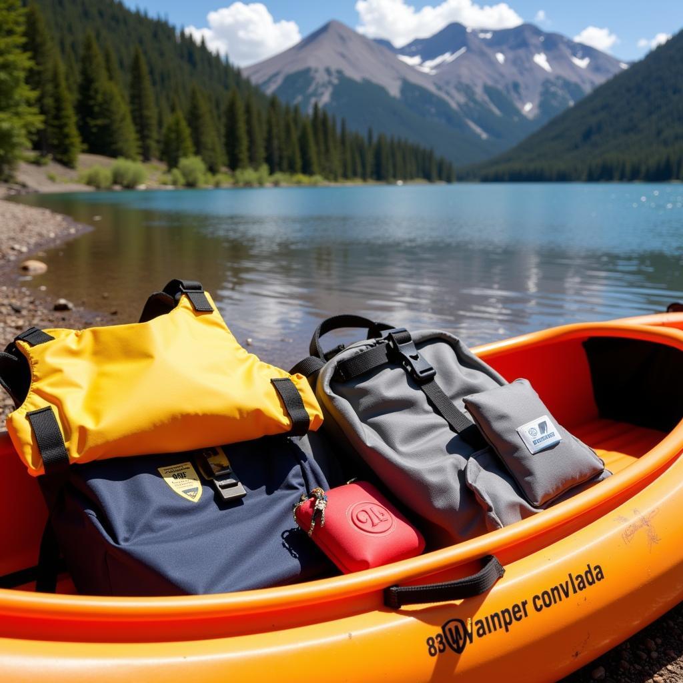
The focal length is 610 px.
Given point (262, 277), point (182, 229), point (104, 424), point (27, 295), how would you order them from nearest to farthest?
point (104, 424)
point (27, 295)
point (262, 277)
point (182, 229)

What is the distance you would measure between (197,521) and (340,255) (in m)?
14.7

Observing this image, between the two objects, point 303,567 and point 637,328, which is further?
point 637,328

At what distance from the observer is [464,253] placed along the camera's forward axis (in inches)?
667

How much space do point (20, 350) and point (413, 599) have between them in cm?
150

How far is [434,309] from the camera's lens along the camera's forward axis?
9.91 metres

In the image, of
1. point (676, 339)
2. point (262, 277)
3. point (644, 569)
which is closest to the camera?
point (644, 569)

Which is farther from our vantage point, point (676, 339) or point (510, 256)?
point (510, 256)

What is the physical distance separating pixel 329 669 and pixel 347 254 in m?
15.5

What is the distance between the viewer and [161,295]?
7.97 feet

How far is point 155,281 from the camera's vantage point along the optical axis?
11.5 metres

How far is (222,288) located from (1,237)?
8204mm

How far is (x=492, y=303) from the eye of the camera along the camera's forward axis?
34.1ft

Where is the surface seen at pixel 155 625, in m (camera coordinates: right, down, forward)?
(-0.45, 0.69, 1.49)

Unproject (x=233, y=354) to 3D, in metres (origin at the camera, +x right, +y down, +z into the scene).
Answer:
(-0.39, 0.05, 2.21)

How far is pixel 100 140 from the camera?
213 feet

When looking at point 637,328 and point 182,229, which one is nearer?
point 637,328

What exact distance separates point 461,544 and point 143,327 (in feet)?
4.10

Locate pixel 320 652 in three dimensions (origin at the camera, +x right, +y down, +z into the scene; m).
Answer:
(-0.05, 0.79, 1.56)

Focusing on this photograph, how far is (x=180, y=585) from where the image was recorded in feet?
5.68

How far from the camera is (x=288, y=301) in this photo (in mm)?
10188

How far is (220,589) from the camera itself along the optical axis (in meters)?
1.79

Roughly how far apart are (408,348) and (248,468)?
81 centimetres
